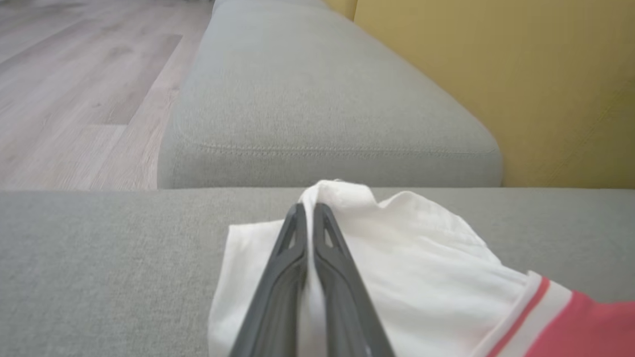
How far from the camera would you say point column 430, row 70 is, in centimeters?
Answer: 73.5
Say the depth of the yellow backrest at column 541, row 68. Report lengths in centimeters.
Answer: 46.6
Estimate the distance between the camera and point column 542, row 31. Report lengths in centimeters.
Answer: 46.7
Is point column 585, row 247 nearer than 15 cm to the camera or not? (yes/no)
Answer: no
